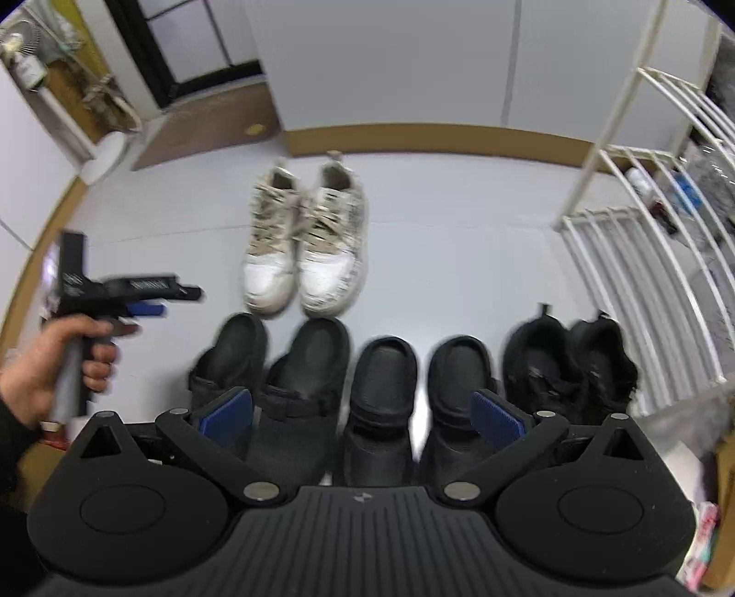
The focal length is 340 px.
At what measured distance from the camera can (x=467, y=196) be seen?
0.667 m

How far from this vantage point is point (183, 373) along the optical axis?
1.864 feet

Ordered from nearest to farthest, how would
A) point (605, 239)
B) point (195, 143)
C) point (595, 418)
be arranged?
point (595, 418), point (605, 239), point (195, 143)

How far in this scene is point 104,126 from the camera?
1.005 metres

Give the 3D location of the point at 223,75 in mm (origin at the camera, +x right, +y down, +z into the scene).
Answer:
(-540, -903, 985)

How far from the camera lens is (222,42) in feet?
2.826

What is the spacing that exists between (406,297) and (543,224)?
33.6 cm

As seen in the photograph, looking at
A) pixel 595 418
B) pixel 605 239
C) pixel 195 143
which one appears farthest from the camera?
pixel 195 143

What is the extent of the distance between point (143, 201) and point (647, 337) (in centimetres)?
127.1

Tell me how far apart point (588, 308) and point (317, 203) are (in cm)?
52.8

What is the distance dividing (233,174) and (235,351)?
0.513 metres

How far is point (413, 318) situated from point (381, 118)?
1.454 ft

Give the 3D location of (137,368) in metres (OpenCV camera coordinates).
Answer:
(-0.468, 0.118, 0.583)

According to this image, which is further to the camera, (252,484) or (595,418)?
(595,418)

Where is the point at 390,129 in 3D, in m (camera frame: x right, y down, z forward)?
(0.058, -0.406, 0.680)

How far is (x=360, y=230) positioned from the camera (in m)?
0.609

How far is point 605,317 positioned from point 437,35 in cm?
55.9

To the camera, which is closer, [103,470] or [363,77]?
[103,470]

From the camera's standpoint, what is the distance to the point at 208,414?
0.311 ft

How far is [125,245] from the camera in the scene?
75.2 cm

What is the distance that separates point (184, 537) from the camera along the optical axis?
41mm

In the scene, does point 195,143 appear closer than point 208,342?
No

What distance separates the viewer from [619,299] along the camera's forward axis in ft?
1.726
